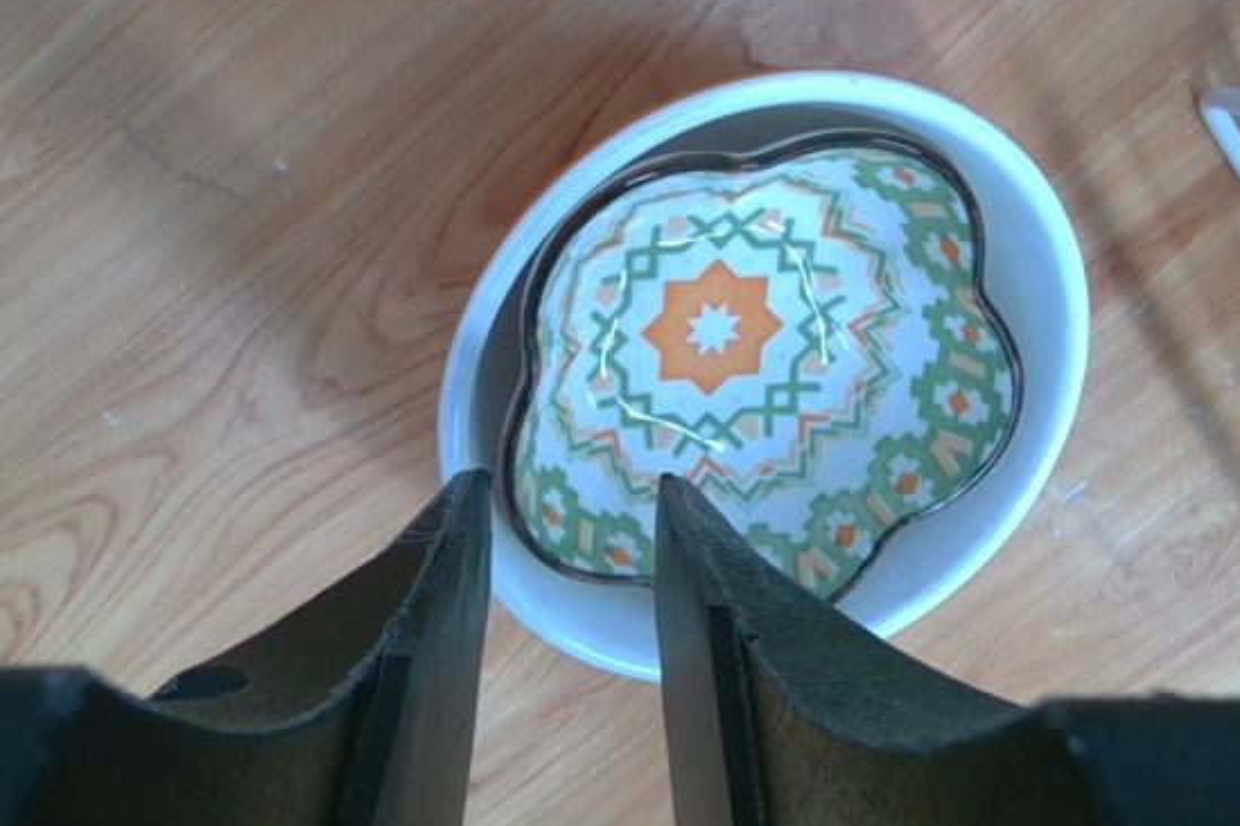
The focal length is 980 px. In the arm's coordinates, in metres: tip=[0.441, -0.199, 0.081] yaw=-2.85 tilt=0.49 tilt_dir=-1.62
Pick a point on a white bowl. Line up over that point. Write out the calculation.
White bowl: at (762, 109)
Spot straight below the gripper: (542, 403)
Gap right in the image ≈ 0.032 m
Gap up in the image ≈ 0.055 m
Image right, in the arm's axes = (cos(yaw), sin(yaw)) = (cos(-2.85), sin(-2.85)) = (-0.958, -0.287)
Image up, in the arm's axes = (-sin(yaw), cos(yaw)) = (0.287, -0.958)
Move = gap right × image right + gap up × image up = 0.032 × (-0.958, -0.287) + 0.055 × (0.287, -0.958) = (-0.015, -0.062) m
Goal = tip + move = (0.441, -0.199) + (-0.015, -0.062) = (0.426, -0.261) m
Distance to move = √((-0.015)² + (-0.062)²) = 0.064 m
Lined up already (within 0.02 m)? 0.064 ≥ 0.02, so no
